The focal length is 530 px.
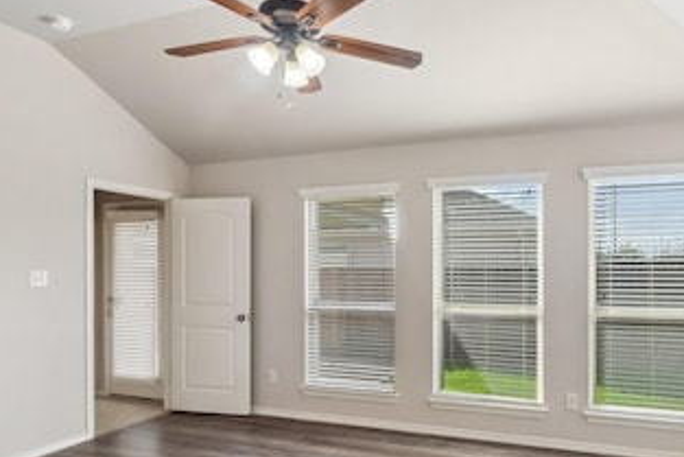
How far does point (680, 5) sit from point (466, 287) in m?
2.38

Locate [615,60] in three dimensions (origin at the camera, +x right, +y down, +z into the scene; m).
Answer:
(1.65, -0.99, 3.02)

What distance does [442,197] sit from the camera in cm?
425

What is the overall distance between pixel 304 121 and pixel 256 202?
1.08 meters

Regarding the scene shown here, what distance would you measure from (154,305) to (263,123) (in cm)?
238

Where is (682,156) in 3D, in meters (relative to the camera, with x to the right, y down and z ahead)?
(2.35, -0.49, 3.36)

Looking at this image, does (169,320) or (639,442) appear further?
(169,320)

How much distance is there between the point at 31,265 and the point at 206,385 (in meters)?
1.78

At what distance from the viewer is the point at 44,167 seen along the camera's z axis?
4.21 meters

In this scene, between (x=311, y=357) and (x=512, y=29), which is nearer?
(x=512, y=29)

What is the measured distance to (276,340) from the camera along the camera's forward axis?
194 inches

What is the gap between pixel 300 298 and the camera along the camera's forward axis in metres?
4.82

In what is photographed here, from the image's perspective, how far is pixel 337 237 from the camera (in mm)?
4761

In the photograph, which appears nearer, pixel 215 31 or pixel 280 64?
pixel 280 64

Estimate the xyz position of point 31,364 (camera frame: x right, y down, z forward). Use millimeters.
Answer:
(-2171, 997, 4071)

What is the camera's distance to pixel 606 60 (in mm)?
3044

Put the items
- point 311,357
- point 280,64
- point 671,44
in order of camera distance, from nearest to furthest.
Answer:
point 280,64
point 671,44
point 311,357

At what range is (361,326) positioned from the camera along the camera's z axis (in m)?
4.59

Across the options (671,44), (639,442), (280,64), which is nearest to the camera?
(280,64)

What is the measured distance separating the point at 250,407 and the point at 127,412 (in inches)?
46.7

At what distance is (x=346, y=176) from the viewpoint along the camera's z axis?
467 cm

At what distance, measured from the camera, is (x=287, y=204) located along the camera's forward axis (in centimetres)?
495

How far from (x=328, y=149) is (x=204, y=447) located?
2.60 meters
